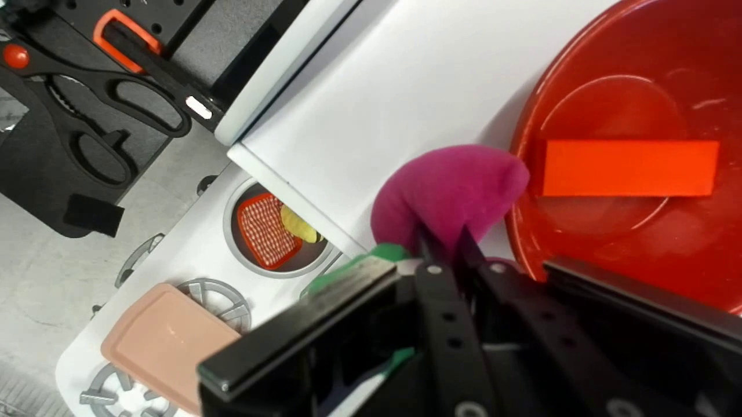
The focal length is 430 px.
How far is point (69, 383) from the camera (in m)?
0.66
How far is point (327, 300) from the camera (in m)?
0.11
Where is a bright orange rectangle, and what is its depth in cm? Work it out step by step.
Position in the image: (629, 168)
Opposite edges: (543, 167), (716, 168)
Apparent size = √((716 - 543)² + (168 - 167)²) = 173 px
True size ≈ 8.1 cm
Distance = focal length × true size / apparent size = 430 × 8.1 / 173 = 20.1 cm
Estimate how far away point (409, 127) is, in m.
0.22
